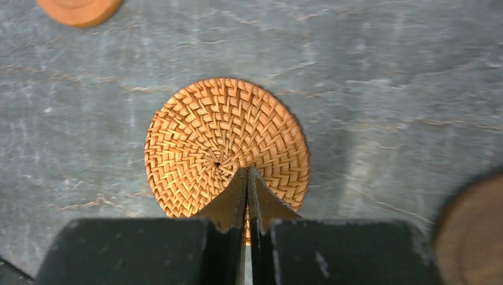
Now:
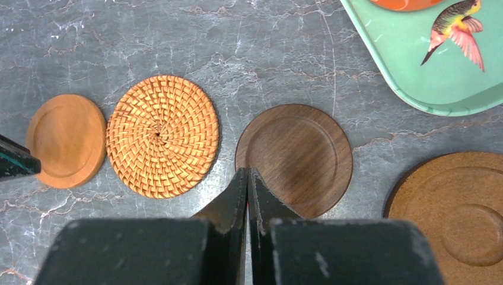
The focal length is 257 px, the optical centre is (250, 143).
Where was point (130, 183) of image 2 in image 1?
hidden
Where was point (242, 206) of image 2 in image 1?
on the gripper
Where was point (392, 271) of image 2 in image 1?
on the gripper
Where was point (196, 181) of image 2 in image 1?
hidden
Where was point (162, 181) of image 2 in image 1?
hidden
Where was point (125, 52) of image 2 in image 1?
[303, 8]
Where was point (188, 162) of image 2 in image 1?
hidden
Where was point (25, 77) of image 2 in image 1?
[122, 22]
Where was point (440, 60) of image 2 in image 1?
out of view
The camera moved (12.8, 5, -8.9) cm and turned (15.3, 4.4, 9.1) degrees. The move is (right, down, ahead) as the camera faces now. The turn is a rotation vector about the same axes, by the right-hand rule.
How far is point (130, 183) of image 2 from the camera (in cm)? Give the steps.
Match in image 1: hidden, so can't triangulate
Depth by eye ≈ 22.5 cm
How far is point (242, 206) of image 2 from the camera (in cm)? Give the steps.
Match in image 1: it moves with the camera, so can't triangulate
Depth by eye ≈ 8.9 cm
